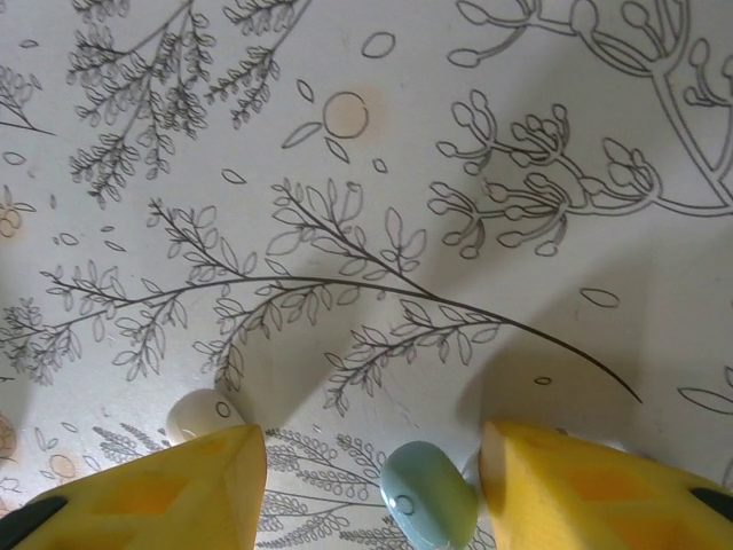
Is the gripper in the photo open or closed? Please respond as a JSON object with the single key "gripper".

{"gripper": "open"}

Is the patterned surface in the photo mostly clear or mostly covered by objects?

The patterned surface is mostly clear.

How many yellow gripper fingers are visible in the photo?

There are two yellow gripper fingers visible.

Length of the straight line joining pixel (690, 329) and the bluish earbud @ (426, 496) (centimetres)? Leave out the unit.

5.7

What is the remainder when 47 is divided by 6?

The remainder is 5.

